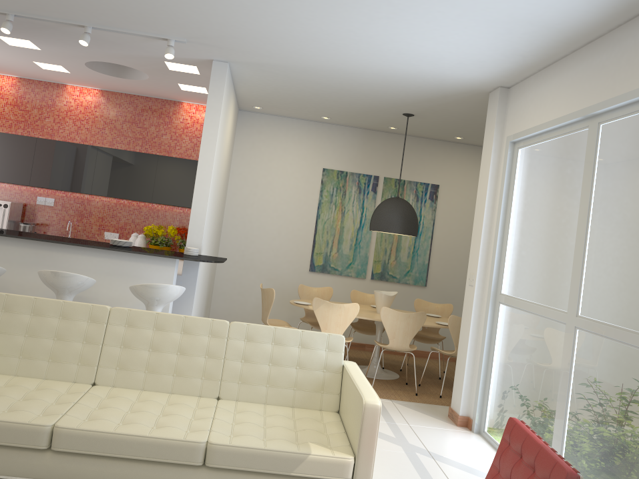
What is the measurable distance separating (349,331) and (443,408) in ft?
8.78

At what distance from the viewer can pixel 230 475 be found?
3134mm

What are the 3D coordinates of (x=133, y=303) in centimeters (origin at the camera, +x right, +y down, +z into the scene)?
(-166, 57, 528)

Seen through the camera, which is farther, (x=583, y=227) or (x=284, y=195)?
(x=284, y=195)

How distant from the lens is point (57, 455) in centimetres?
306

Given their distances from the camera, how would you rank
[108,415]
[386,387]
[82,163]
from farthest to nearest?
[82,163]
[386,387]
[108,415]

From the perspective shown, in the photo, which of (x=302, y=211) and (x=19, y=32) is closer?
(x=19, y=32)

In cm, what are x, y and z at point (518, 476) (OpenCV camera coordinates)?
(87, 103, 266)

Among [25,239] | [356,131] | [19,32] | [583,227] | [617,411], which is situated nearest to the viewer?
[617,411]

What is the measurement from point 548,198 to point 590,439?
1.80 metres

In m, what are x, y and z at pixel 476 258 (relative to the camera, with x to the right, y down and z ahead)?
(1.48, 0.18, 5.61)

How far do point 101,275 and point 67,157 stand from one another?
130 inches

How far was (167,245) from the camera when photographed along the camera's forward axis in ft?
26.0

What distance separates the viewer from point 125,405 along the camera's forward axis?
348 cm

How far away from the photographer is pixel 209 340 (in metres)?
3.92

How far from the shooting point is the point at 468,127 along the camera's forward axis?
24.7 ft

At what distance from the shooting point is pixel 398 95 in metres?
6.40

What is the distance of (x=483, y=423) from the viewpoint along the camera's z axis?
5.36 meters

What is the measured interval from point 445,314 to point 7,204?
5.92 metres

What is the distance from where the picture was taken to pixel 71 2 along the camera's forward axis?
474 centimetres

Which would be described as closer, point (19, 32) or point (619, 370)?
point (619, 370)

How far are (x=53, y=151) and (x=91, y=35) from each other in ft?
8.89

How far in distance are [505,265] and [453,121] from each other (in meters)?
2.64
